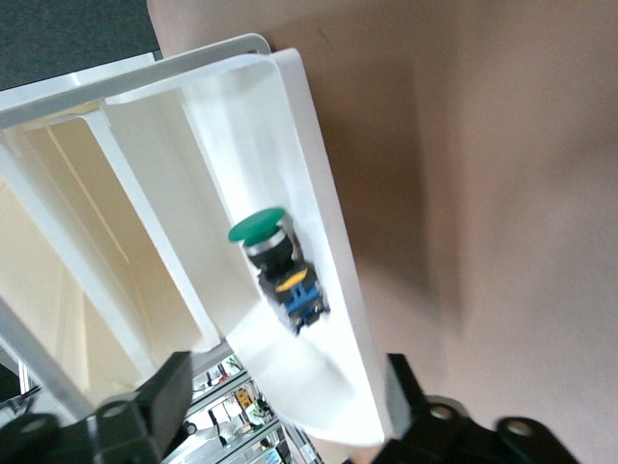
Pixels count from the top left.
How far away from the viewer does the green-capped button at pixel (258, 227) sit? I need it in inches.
11.4in.

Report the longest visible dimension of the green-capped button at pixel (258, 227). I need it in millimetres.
45mm.

